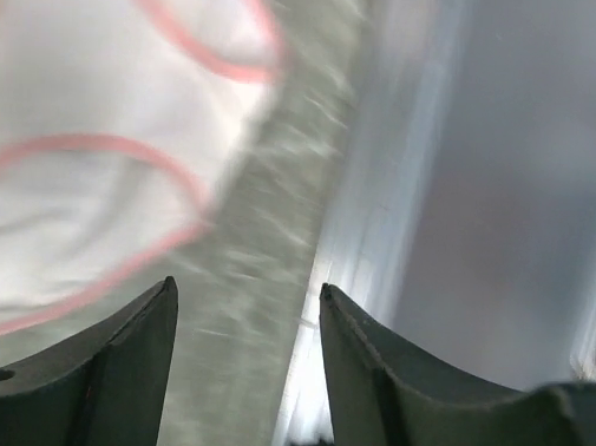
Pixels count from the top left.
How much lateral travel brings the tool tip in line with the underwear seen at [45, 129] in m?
About 0.106 metres left.
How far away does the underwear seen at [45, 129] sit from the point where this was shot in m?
0.229 metres, roughly.
